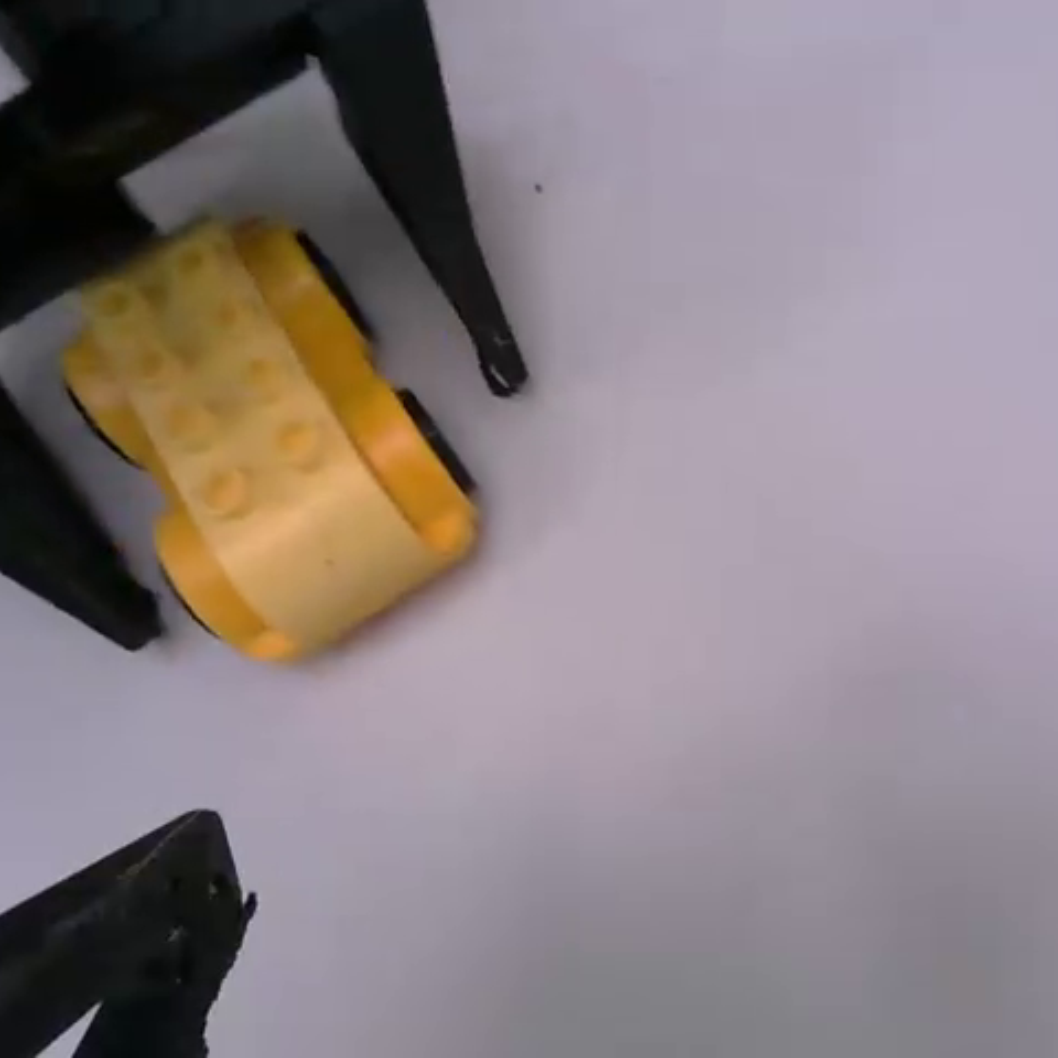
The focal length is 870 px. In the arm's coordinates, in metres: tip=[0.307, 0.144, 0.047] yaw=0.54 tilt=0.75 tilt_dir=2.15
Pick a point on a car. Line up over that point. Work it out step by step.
Car: pixel (278, 441)
Going straight down, the gripper lands at: (678, 833)
Offset right in the image: about -0.073 m
Offset up in the image: about 0.071 m
Image right, in the arm's axes = (cos(yaw), sin(yaw)) = (cos(0.54), sin(0.54)) = (0.858, 0.514)
Image up, in the arm's axes = (-sin(yaw), cos(yaw)) = (-0.514, 0.858)
Move = offset right * image right + offset up * image up = -0.073 * (0.858, 0.514) + 0.071 * (-0.514, 0.858) = (-0.099, 0.023) m
Target = tip + move = (0.307, 0.144) + (-0.099, 0.023) = (0.208, 0.167) m
Distance to move = sqrt((-0.099)^2 + 0.023^2) = 0.102 m
Lined up before moving (within 0.02 m)? 0.102 >= 0.02, so no
